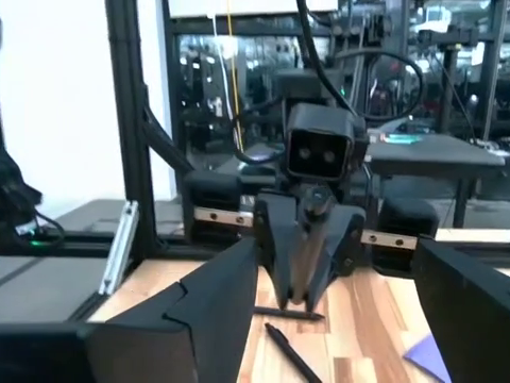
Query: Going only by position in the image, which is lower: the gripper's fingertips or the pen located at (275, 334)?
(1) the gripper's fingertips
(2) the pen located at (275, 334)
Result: (2)
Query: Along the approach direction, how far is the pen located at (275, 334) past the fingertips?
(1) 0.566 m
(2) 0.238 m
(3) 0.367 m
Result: (2)
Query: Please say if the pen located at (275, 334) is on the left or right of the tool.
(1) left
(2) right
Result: (1)
